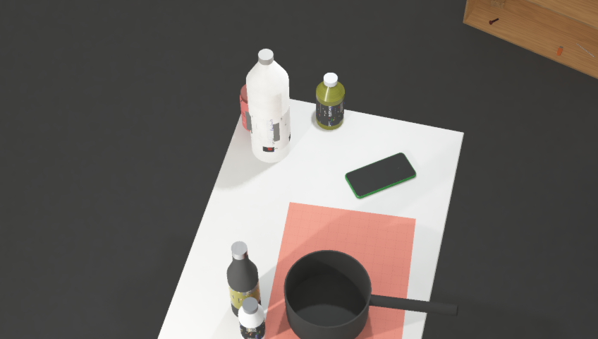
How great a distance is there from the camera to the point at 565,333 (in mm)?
2889

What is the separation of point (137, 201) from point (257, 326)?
1377mm

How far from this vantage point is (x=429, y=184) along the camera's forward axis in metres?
2.157

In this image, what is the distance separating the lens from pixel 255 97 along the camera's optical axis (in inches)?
79.43

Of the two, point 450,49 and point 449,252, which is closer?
point 449,252

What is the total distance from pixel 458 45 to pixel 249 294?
1.898m

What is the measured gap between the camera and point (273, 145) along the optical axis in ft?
7.030

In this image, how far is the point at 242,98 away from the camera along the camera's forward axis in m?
2.162

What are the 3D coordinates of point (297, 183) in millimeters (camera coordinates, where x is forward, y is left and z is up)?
(2162, 2, -32)

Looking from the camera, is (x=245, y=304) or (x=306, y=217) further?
(x=306, y=217)

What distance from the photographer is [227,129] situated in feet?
10.941

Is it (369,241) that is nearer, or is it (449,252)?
(369,241)

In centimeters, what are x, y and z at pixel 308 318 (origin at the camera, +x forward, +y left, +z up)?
(197.1, -1.9, -29.8)

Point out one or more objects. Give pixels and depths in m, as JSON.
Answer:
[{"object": "pot", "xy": [338, 297], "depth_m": 1.997}, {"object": "phone", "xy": [380, 175], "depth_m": 2.162}]

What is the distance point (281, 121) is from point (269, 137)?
0.176 feet

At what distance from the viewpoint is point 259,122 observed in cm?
208.3

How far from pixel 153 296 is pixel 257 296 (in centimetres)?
112.0

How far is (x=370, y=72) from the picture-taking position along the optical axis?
347.0 cm
